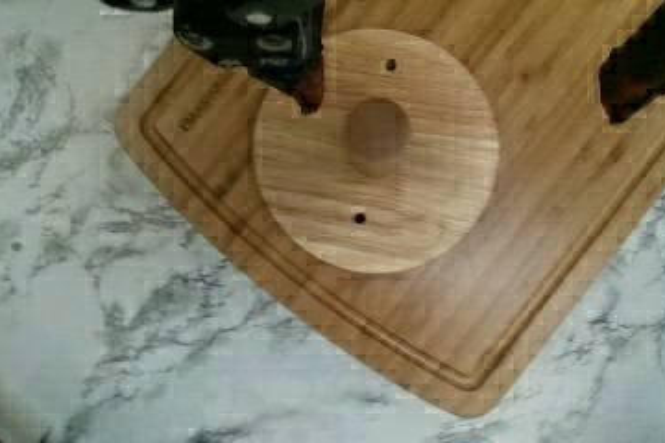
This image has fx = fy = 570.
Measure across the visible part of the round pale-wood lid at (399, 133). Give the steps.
Real span ≈ 13.9 cm
Endpoints: (290, 233), (468, 72)
Apparent span = √((468 − 290)² + (233 − 72)²) = 240 px
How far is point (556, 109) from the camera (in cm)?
35.5
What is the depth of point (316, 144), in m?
0.329
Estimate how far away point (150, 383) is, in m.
0.369
